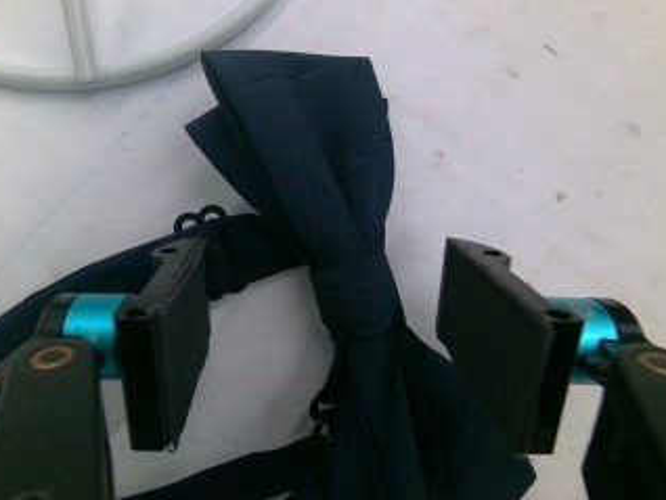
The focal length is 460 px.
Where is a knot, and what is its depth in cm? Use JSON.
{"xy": [357, 289], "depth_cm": 8.8}
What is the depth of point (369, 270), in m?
0.089
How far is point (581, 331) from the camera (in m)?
0.060
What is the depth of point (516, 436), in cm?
6.4
